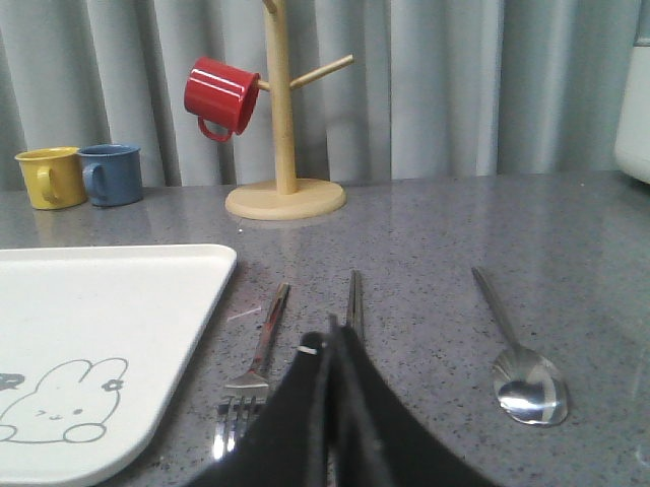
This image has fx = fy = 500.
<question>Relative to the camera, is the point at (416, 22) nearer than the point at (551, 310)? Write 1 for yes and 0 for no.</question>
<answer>0</answer>
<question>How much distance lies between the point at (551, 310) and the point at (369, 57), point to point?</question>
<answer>44.5 centimeters.</answer>
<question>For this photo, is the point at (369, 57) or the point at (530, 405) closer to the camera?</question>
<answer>The point at (530, 405).</answer>
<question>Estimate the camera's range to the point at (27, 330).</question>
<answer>35.0 centimeters.</answer>
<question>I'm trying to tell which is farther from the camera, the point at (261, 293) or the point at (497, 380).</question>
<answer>The point at (261, 293).</answer>
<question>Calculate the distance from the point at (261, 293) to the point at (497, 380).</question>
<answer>18.6 centimeters.</answer>
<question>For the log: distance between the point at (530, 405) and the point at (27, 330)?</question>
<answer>32.4 centimeters.</answer>
